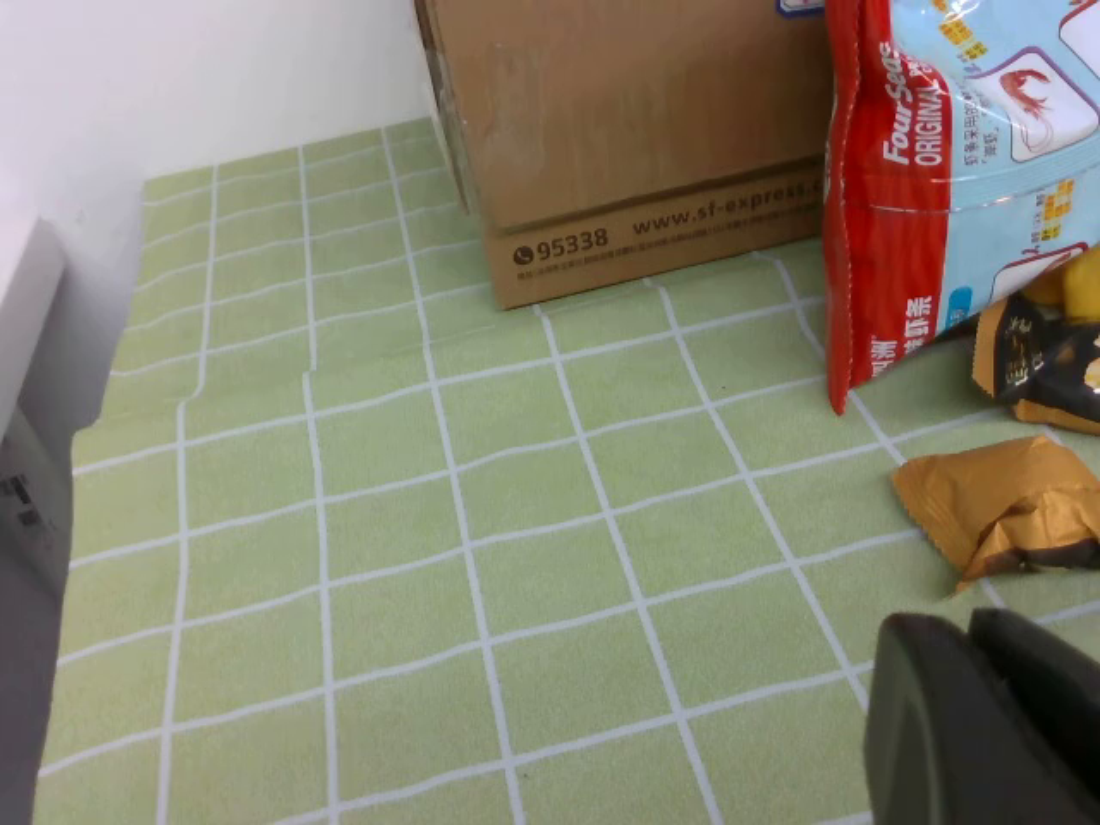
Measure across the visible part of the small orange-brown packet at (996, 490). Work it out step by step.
Physical size ≈ 3.7 cm
Edge pixels: (990, 446), (1008, 570)
Apparent size = √((1008 - 990)² + (570 - 446)²) = 125 px
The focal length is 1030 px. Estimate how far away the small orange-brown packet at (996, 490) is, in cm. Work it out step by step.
Distance = focal length · physical size / apparent size = 1030 · 3.7 / 125 = 30.5 cm
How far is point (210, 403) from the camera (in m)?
0.428
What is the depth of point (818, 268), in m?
0.437
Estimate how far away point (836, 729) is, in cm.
27.7
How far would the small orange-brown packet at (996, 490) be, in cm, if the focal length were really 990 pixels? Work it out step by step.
Distance = focal length · physical size / apparent size = 990 · 3.7 / 125 = 29.3 cm
